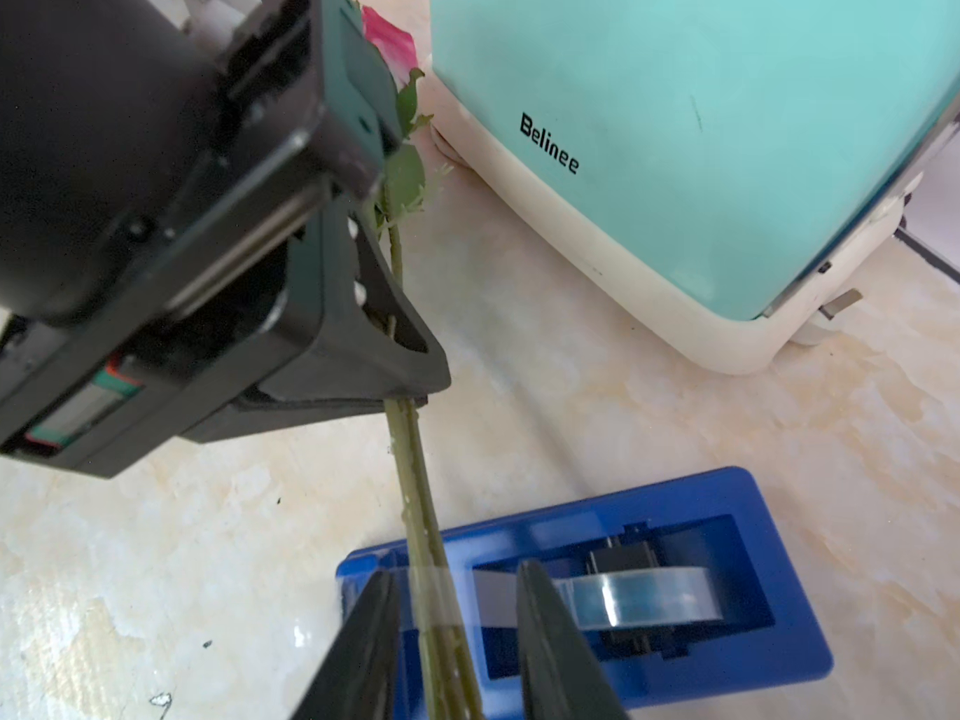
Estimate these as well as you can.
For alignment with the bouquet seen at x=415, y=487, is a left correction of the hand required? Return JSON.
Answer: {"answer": true}
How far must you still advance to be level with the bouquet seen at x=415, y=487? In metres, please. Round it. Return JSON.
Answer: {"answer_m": 0.03}
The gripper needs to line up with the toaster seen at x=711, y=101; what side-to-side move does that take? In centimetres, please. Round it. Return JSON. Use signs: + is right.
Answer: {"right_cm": 9}
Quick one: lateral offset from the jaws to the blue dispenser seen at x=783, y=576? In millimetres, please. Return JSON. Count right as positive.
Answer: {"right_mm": 104}
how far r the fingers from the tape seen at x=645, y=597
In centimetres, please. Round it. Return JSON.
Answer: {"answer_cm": 7}
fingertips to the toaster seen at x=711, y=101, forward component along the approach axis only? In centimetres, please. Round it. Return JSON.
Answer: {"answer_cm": 13}
